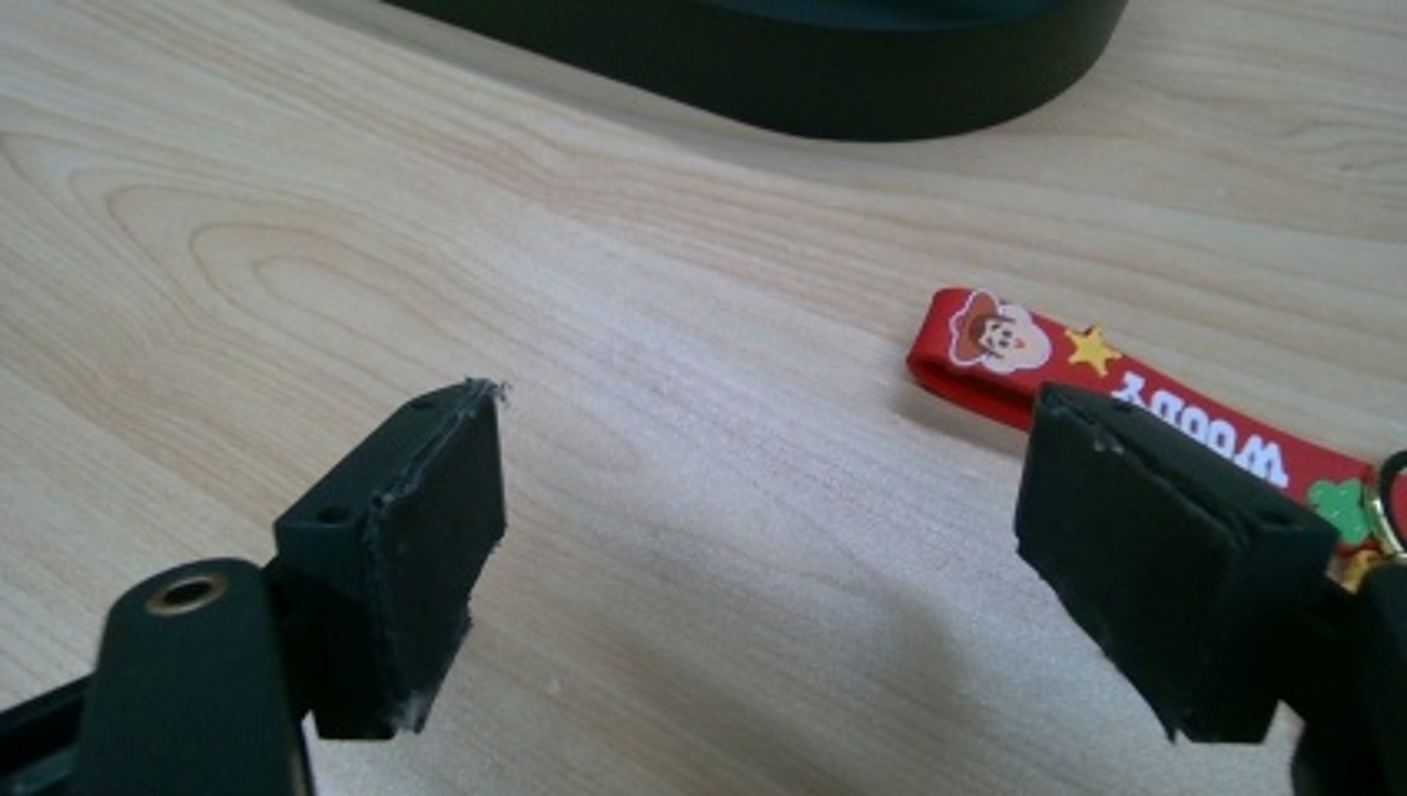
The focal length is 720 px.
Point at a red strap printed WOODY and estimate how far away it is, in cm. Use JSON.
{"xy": [990, 353], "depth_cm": 12.7}
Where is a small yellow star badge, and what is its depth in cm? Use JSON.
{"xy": [1093, 349], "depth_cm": 12.8}
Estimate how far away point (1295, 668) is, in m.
0.064
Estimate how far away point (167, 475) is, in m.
0.137
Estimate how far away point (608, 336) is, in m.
0.150
